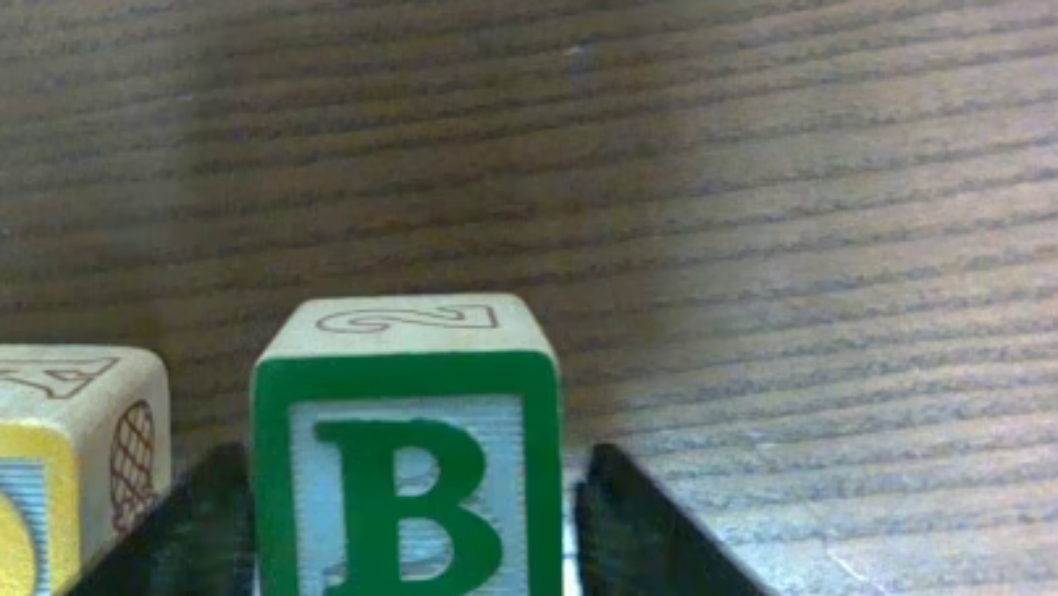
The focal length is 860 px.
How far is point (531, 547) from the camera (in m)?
0.08
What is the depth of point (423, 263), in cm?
11.2
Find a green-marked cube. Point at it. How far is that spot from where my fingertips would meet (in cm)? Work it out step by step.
Where the fingertips would meet: at (399, 494), depth ≈ 9.5 cm
Green-marked cube: at (405, 387), depth ≈ 7.9 cm
Ahead = object depth - fingertip depth = 7.9 - 9.5 = -1.6 cm
Right of the fingertips ≈ 0.1 cm
Down from the fingertips ≈ -1.6 cm
Distance = sqrt(ahead^2 + right^2 + down^2) = sqrt((-1.6)^2 + 0.1^2 + (-1.6)^2) = 2.3 cm
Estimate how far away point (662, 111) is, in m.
0.11
